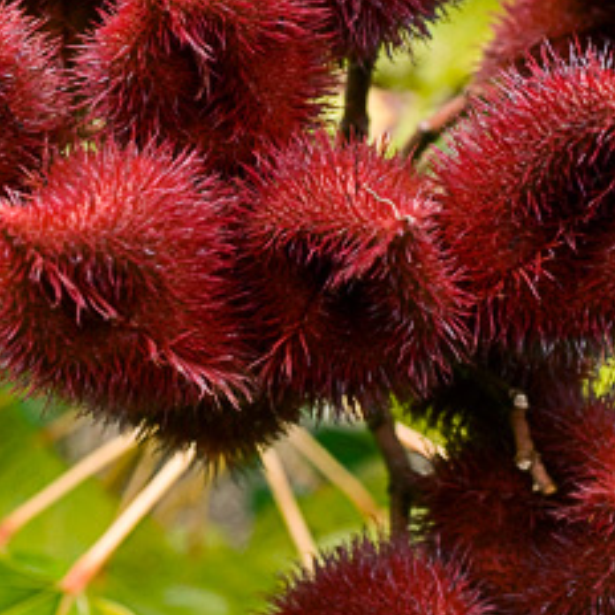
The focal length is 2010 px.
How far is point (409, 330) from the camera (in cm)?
23.5
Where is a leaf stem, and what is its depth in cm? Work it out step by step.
Pixel: (125, 523)
Endpoints: (64, 592), (192, 449)
Apparent span = √((192 − 64)² + (592 − 449)²) = 192 px
True span ≈ 2.9 cm
Depth = focal length × true span / apparent span = 2010 × 2.9 / 192 = 30.4 cm
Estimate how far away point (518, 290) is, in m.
0.239
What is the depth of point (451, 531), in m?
0.253
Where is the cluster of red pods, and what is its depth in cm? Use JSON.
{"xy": [319, 231], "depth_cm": 23.0}
